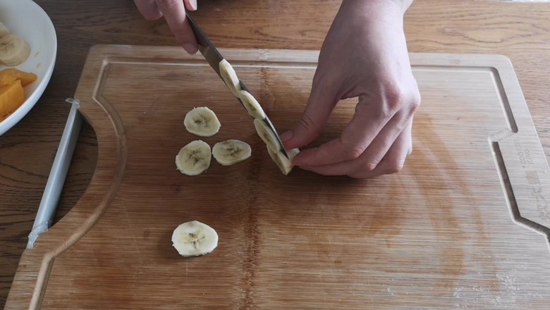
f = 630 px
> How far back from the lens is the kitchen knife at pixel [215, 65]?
47.0 centimetres
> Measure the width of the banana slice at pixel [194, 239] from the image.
3.1 centimetres
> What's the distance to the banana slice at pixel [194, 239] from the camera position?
43.2 centimetres
